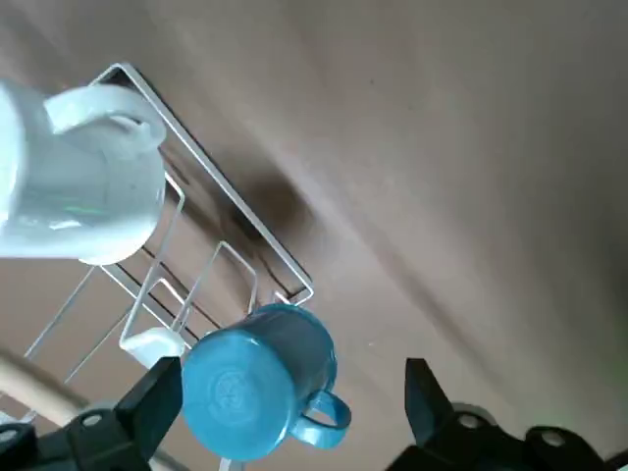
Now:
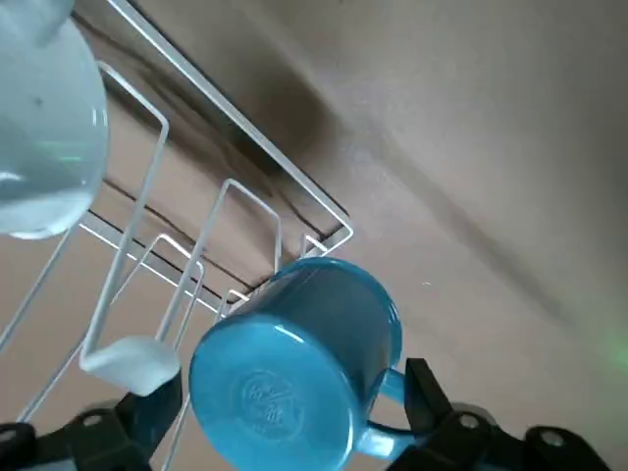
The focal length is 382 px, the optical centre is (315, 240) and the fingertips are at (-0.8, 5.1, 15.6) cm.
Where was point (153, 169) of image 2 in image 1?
[169, 229]
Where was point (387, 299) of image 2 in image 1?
[330, 344]
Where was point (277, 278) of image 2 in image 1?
[251, 314]
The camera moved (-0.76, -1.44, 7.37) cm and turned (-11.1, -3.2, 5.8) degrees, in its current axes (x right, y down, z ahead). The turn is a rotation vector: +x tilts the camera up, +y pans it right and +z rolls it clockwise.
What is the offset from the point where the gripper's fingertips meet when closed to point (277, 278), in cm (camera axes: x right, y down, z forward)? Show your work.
Match in image 1: (251, 314)
Lens distortion: small
With the camera's turn undone = (251, 314) rotated by (11.1, 3.2, -5.8) degrees = (278, 244)
Disparity in y = 244 - 278 = -34 px
Pixels from centre = 244 - 240 = 4 px
Depth = (focal length * move down - pixels from centre * move ahead) / disparity = (382 * (-1.44) - 4 * 7.37) / (-34) = (-550.08 - 29.48) / (-34) = -579.56 / (-34) = 17.0 cm
Right of the camera = (x - centre x) * depth / focal length = (277 - 315) * 17.0 / 382 = -1.7 cm
Down from the camera = (y - centre y) * depth / focal length = (278 - 240) * 17.0 / 382 = 1.7 cm
Offset = (right, down, depth) - fingertips = (-1.7, 1.7, 17.0) - (-0.8, 5.1, 15.6) = (-0.9, -3.4, 1.4) cm
If I closed now, would that point be between the fingertips? no
